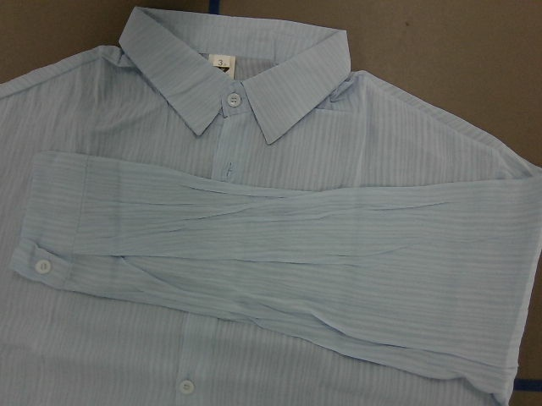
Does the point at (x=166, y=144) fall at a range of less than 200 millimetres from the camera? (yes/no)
no
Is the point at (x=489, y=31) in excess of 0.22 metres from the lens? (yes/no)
yes
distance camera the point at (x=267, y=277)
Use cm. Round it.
34
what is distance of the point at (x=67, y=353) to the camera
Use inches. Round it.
13
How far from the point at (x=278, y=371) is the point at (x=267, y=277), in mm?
79
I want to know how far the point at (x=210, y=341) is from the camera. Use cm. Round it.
33
